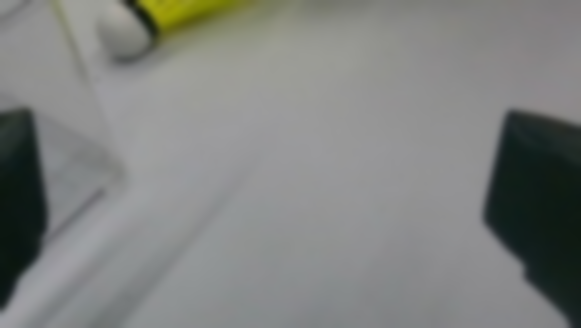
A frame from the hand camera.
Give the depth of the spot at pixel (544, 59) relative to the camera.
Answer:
about 22.1 centimeters
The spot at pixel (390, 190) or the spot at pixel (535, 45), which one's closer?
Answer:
the spot at pixel (390, 190)
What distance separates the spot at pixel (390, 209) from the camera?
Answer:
about 17.2 centimeters
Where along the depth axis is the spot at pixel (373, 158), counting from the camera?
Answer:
about 18.8 centimeters
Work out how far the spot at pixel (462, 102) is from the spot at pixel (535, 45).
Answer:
about 5.1 centimeters
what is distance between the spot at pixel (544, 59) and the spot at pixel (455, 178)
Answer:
about 8.0 centimeters
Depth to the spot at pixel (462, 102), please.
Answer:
about 20.6 centimeters
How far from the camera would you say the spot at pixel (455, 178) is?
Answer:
about 17.9 centimeters
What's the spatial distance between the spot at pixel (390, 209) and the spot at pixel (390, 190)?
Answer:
about 0.8 centimeters
